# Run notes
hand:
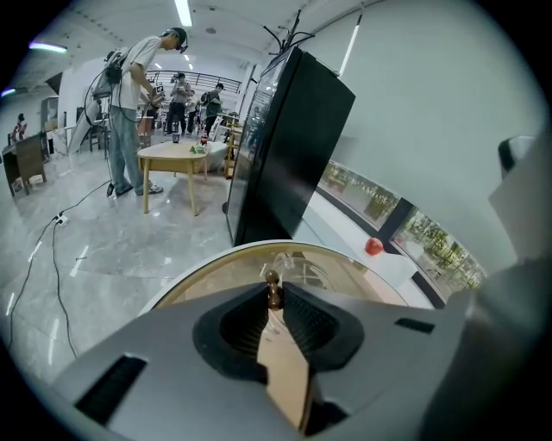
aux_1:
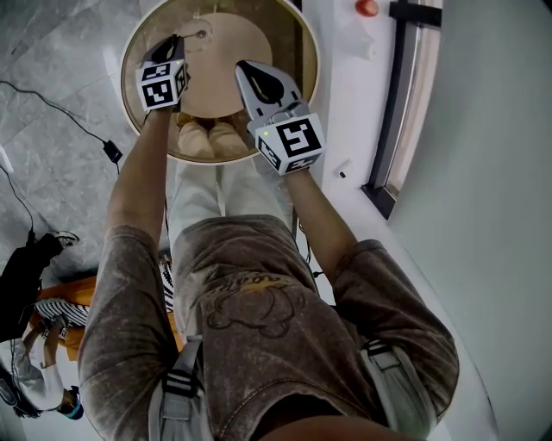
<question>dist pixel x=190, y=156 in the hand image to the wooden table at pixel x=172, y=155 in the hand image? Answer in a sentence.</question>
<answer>The distance is about 11.6 cm.</answer>
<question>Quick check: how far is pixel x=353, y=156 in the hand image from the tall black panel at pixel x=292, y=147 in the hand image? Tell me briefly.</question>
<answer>45.3 cm or so.</answer>
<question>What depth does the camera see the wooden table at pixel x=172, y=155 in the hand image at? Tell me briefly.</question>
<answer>63.2 cm, roughly.</answer>
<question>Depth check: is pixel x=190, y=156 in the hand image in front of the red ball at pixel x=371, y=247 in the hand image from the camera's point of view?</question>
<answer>No</answer>
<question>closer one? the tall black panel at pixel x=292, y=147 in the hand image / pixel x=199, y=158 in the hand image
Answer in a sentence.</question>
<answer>The closer one is the tall black panel at pixel x=292, y=147 in the hand image.</answer>
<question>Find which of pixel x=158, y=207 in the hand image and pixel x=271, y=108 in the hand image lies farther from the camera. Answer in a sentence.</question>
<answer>It's pixel x=158, y=207 in the hand image.</answer>
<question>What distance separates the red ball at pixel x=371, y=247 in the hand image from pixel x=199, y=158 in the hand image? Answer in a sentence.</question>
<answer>The distance is about 110.6 cm.</answer>
